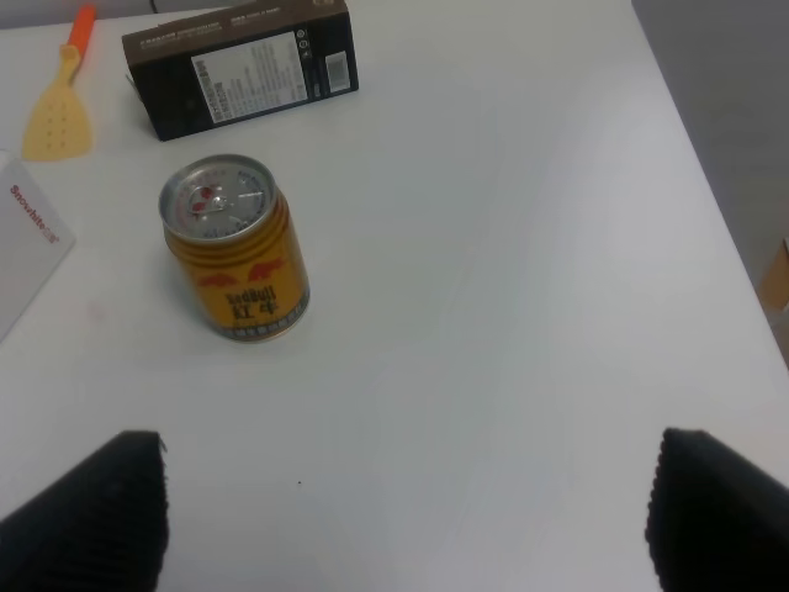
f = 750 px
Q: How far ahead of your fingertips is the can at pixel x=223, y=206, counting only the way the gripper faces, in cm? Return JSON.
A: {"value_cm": 27.9}
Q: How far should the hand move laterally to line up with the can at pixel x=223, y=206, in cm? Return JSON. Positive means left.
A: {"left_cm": 8.3}
